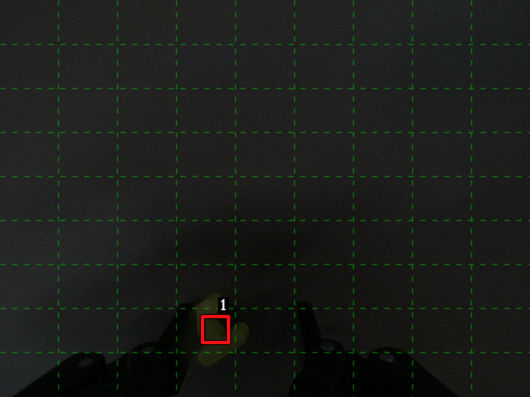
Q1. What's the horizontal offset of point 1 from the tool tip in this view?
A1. Left: 1.5 cm.

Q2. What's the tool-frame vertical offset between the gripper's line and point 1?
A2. Down: 0.6 cm.

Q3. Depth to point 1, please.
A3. 16.1 cm.

